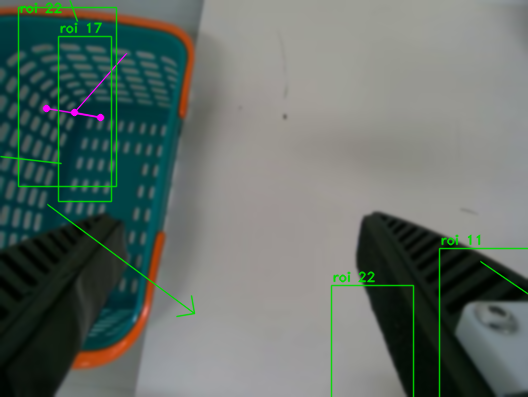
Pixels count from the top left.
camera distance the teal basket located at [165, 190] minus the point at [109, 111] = -22.0 centimetres
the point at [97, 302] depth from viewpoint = 9.2 centimetres
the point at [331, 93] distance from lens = 42.6 centimetres
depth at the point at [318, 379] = 34.4 centimetres
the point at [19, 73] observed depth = 42.2 centimetres
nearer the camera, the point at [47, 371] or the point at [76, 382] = the point at [47, 371]
